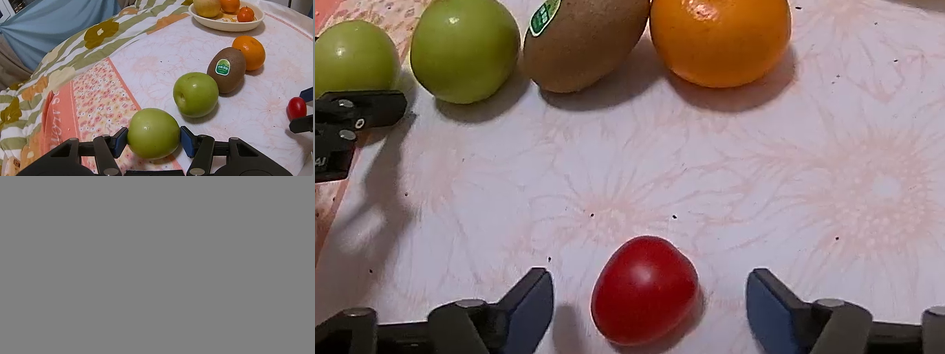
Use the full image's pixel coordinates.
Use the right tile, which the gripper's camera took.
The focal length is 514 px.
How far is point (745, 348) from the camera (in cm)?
15.4
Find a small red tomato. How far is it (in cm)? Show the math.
Position in the image: (645, 299)
Opposite edges: (603, 337), (684, 255)
Span in pixels = √((684 − 603)² + (337 − 255)²) = 115 px
Real span ≈ 3.6 cm
Depth = focal length × real span / span in pixels = 514 × 3.6 / 115 = 16.1 cm
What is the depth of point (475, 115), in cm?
23.6
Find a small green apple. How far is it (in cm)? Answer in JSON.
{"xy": [351, 57], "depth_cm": 21.8}
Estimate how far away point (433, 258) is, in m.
0.194
